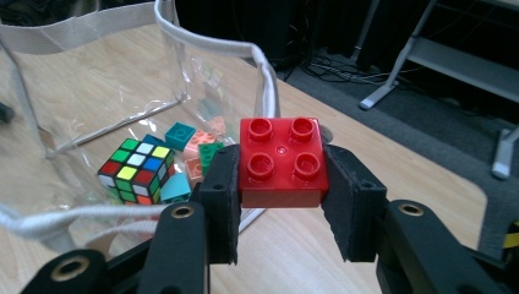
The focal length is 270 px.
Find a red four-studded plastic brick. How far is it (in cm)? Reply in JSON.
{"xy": [282, 161], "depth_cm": 9.6}
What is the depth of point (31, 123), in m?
0.295
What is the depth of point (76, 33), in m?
0.267
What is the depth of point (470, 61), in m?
1.580
